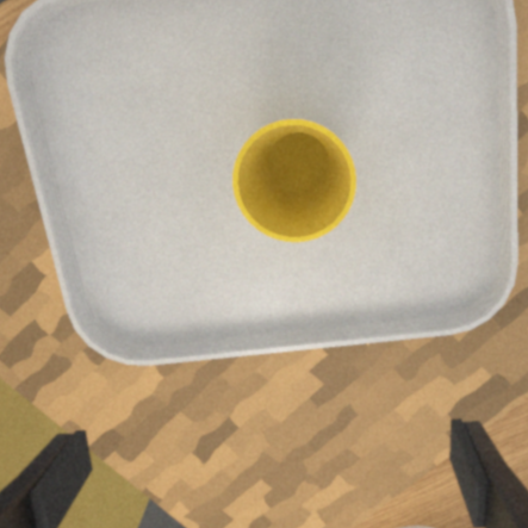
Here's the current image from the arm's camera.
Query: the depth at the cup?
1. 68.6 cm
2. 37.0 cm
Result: 2. 37.0 cm
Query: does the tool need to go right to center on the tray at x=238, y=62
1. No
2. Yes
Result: 1. No
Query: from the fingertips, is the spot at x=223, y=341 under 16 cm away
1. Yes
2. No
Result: 2. No
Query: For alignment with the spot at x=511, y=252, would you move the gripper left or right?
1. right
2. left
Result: 1. right
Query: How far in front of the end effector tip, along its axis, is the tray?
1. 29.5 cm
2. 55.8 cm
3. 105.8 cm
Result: 1. 29.5 cm
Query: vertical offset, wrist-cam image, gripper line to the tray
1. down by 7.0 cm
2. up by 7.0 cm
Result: 2. up by 7.0 cm
